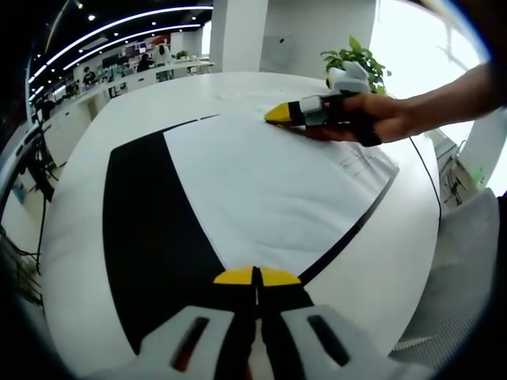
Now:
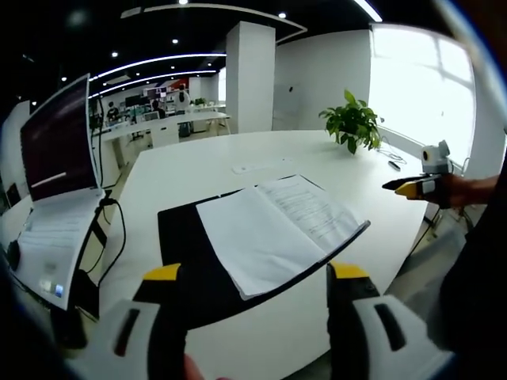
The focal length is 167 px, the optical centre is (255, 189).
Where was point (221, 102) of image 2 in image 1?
[204, 55]
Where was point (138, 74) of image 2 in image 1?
[116, 34]
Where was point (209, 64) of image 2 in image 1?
[193, 18]
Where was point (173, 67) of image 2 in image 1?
[154, 23]
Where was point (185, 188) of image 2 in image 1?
[153, 118]
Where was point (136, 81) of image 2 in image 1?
[114, 41]
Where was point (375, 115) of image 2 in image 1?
[382, 67]
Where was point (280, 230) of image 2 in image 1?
[297, 160]
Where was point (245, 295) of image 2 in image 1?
hidden
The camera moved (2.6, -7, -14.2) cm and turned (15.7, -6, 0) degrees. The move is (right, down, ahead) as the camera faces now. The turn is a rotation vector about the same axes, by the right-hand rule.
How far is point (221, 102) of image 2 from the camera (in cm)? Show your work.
In image 1: (204, 55)
Lens distortion: too large to triangulate
Depth by eye ≈ 584.1 cm
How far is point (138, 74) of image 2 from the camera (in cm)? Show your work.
In image 1: (116, 34)
Lens distortion: too large to triangulate
Depth by eye ≈ 399.6 cm
